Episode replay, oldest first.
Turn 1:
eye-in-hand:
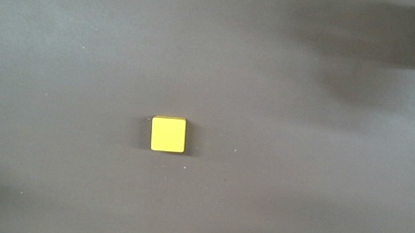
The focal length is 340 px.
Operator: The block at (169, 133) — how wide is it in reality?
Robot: about 5.1 centimetres
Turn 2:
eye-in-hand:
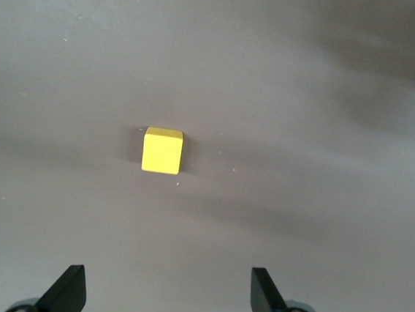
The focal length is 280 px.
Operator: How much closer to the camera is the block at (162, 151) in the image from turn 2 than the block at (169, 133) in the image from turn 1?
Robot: 14.2 centimetres
